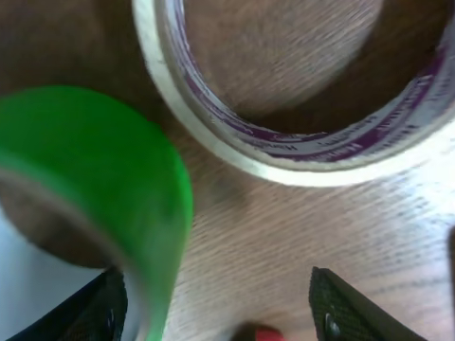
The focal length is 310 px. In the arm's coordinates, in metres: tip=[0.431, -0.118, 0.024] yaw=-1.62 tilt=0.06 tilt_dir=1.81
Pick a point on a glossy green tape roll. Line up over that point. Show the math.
Glossy green tape roll: at (62, 141)
Where the gripper would land: (224, 223)
Gap right in the picture ≈ -0.037 m
Gap up in the picture ≈ 0.046 m
Picture right, in the arm's axes = (cos(yaw), sin(yaw)) = (cos(-1.62), sin(-1.62)) = (-0.049, -0.999)
Picture up, in the arm's axes = (-sin(yaw), cos(yaw)) = (0.999, -0.049)
Move = gap right × picture right + gap up × picture up = -0.037 × (-0.049, -0.999) + 0.046 × (0.999, -0.049) = (0.048, 0.035) m
Goal = tip + move = (0.431, -0.118) + (0.048, 0.035) = (0.479, -0.083) m
Length of the move = √(0.048² + 0.035²) = 0.059 m
Already lined up (within 0.02 m)? 0.059 ≥ 0.02, so no
